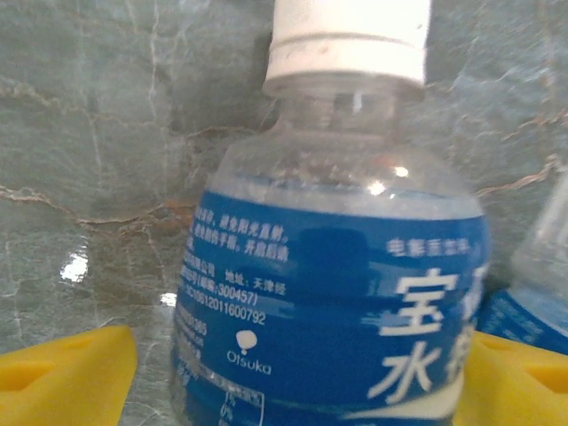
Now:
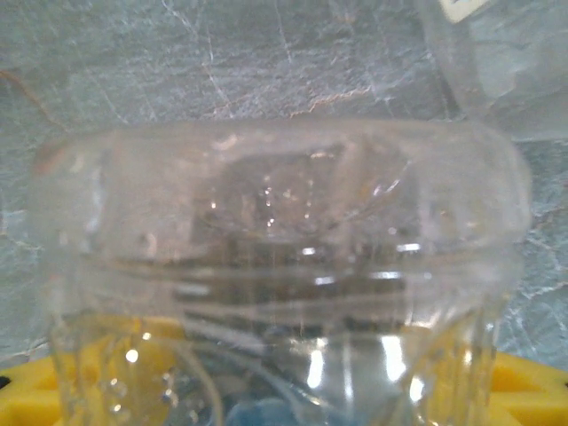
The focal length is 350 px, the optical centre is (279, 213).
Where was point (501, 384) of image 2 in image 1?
on the gripper
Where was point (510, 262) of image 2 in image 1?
out of view
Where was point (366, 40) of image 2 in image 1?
out of view
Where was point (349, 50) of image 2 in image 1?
out of view
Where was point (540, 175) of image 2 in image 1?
out of view
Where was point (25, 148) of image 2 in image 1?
[509, 28]
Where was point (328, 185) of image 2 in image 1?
out of view
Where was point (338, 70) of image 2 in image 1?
out of view
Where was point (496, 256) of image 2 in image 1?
out of view
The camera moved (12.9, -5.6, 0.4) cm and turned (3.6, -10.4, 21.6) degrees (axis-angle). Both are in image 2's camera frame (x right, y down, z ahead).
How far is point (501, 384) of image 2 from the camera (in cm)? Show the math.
Same point in image 1: it moves with the camera, so can't triangulate
Depth by eye ≈ 6.6 cm
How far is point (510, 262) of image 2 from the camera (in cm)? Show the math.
Same point in image 1: out of view, so can't triangulate
Depth by eye ≈ 10.2 cm
